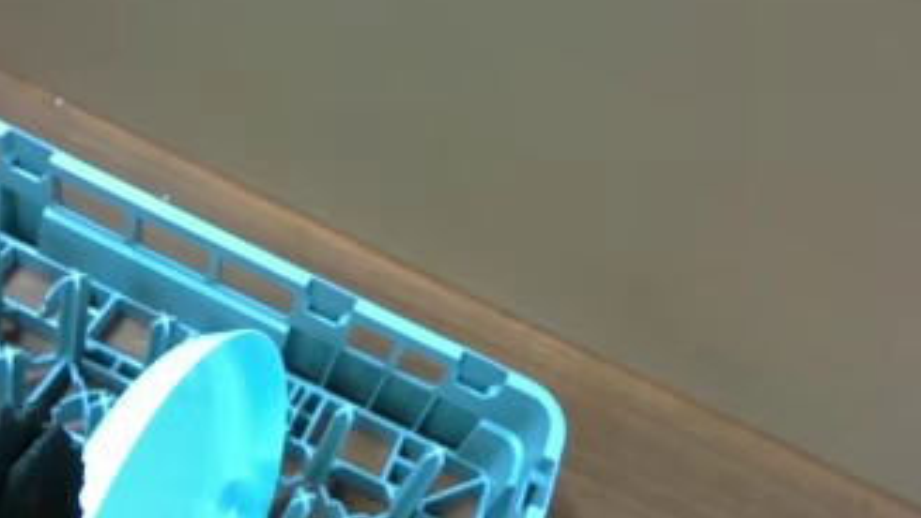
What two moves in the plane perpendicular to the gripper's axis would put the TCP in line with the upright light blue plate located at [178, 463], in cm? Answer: 14.9 centimetres left, 23.8 centimetres down
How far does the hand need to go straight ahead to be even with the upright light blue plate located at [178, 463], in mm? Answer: approx. 225 millimetres
